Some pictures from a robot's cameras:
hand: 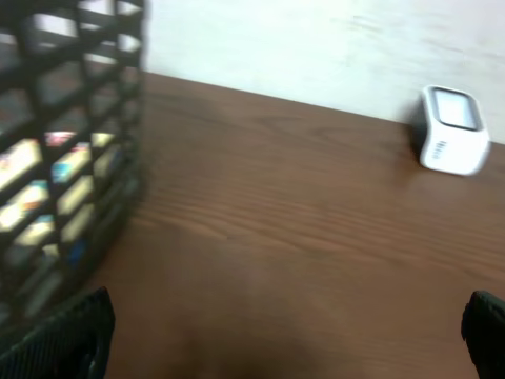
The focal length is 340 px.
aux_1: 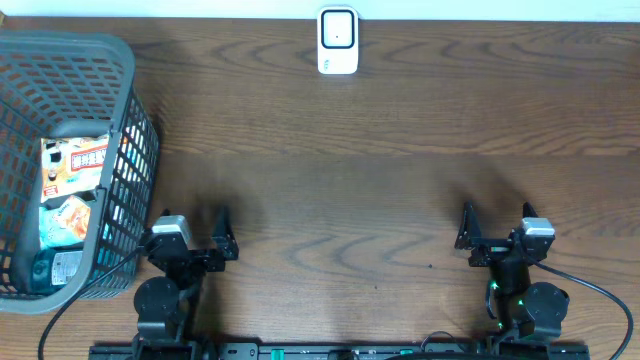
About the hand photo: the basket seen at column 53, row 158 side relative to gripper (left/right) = left
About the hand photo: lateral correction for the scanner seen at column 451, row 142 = right
